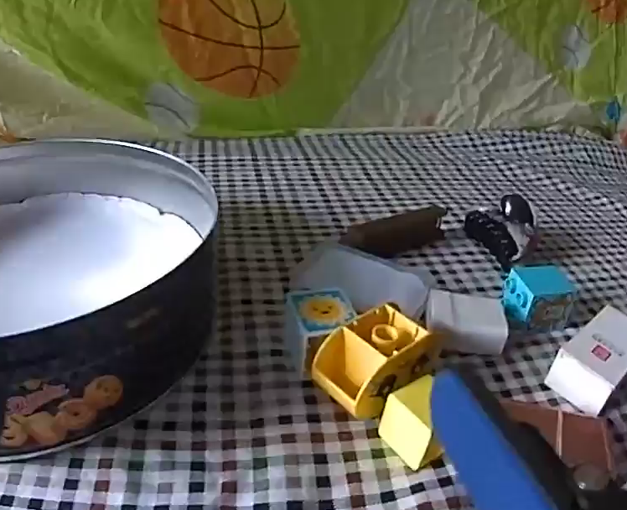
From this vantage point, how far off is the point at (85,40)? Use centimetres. 46.5cm.
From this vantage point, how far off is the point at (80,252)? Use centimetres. 33.9cm.
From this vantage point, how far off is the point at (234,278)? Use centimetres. 34.1cm.
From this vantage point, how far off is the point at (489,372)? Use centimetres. 27.9cm.
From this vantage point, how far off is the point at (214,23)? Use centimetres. 49.4cm.
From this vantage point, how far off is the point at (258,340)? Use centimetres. 28.8cm.
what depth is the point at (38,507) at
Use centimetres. 17.5cm.
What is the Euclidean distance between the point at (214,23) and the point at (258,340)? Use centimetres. 36.4cm.
